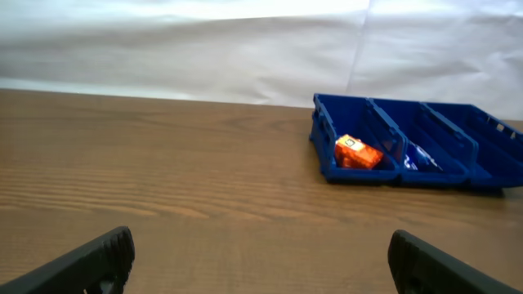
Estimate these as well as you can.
Question: From the camera, how far is the blue three-compartment tray near (472, 145), in cm?
Answer: Somewhere near 35.7cm.

Question: How deep is the orange candy near (356, 155) relative to the fingertips, in the gripper's pointing direction, in cm?
Answer: That'd be 27.5cm.

Question: The orange candy near (356, 155), relative to the gripper: left side or right side?
Answer: Right, that's it.

Question: In this wrist-cam shot, is the blue three-compartment tray near (472, 145) on the left or the right side of the fingers?
Answer: From what I can see, right.

